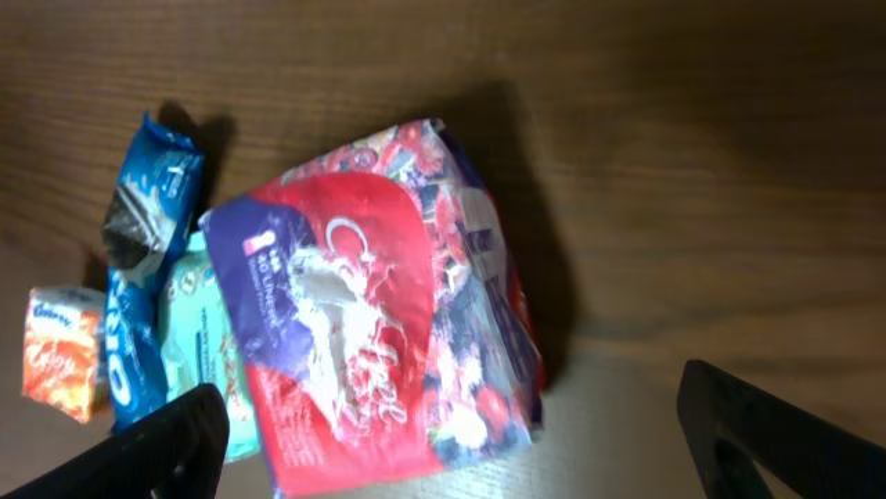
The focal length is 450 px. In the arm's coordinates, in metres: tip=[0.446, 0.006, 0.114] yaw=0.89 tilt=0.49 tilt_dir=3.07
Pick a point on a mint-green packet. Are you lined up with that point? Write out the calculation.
Mint-green packet: pixel (198, 345)
Going straight down, the gripper lands at: (492, 343)
Gap right in the picture ≈ -0.156 m
Gap up in the picture ≈ -0.020 m
Picture right, in the arm's axes = (cos(yaw), sin(yaw)) = (cos(0.89), sin(0.89)) = (0.629, 0.777)
Picture up, in the arm's axes = (-sin(yaw), cos(yaw)) = (-0.777, 0.629)
Move = gap right × picture right + gap up × picture up = -0.156 × (0.629, 0.777) + (-0.020) × (-0.777, 0.629) = (-0.083, -0.134) m
New position = tip + move = (0.446, 0.006) + (-0.083, -0.134) = (0.363, -0.128) m
Length of the move = √((-0.083)² + (-0.134)²) = 0.158 m
Lined up (within 0.02 m)? 0.158 ≥ 0.02, so no
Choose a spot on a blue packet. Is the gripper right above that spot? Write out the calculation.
Blue packet: pixel (158, 180)
Going straight down, the gripper lands at: (492, 343)
Gap right in the picture ≈ -0.177 m
Gap up in the picture ≈ 0.064 m
Picture right, in the arm's axes = (cos(yaw), sin(yaw)) = (cos(0.89), sin(0.89)) = (0.629, 0.777)
Picture up, in the arm's axes = (-sin(yaw), cos(yaw)) = (-0.777, 0.629)
Move = gap right × picture right + gap up × picture up = -0.177 × (0.629, 0.777) + 0.064 × (-0.777, 0.629) = (-0.161, -0.097) m
New position = tip + move = (0.446, 0.006) + (-0.161, -0.097) = (0.285, -0.091) m
Length of the move = √((-0.161)² + (-0.097)²) = 0.188 m
Lined up (within 0.02 m)? 0.188 ≥ 0.02, so no
